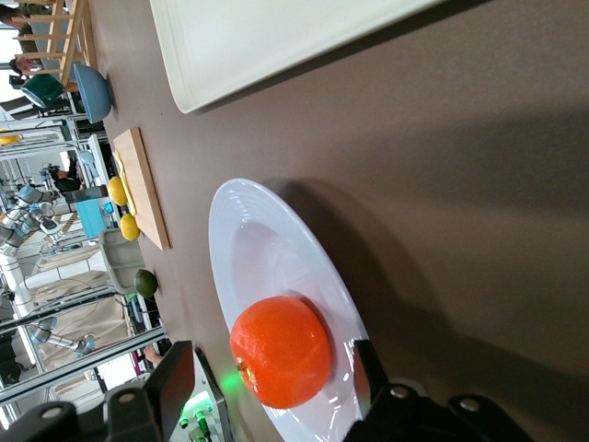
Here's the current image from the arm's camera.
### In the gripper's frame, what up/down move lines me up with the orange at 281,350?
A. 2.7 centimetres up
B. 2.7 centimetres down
B

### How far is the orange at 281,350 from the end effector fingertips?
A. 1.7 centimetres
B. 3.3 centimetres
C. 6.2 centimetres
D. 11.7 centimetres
C

